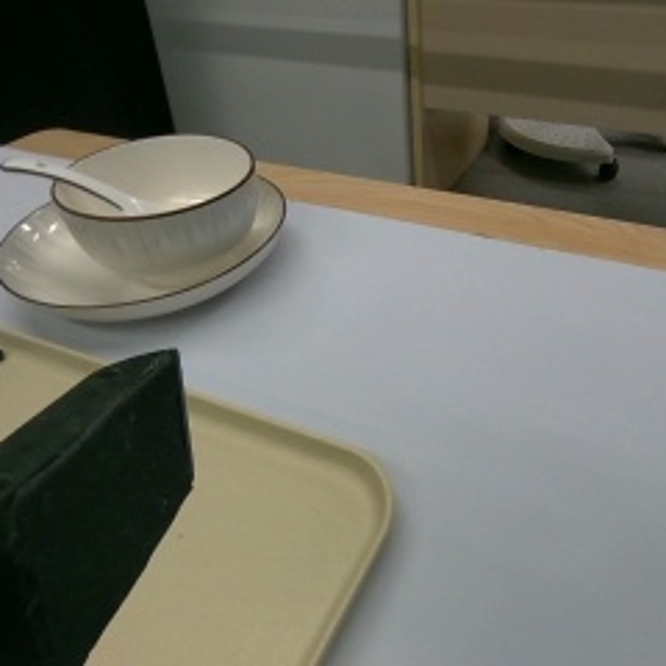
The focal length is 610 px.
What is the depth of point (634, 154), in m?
1.90
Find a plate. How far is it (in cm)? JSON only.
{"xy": [45, 270], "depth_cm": 38.8}
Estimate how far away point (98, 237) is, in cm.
31.9
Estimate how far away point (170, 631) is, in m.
0.21
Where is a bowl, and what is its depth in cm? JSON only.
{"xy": [184, 173], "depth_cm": 39.7}
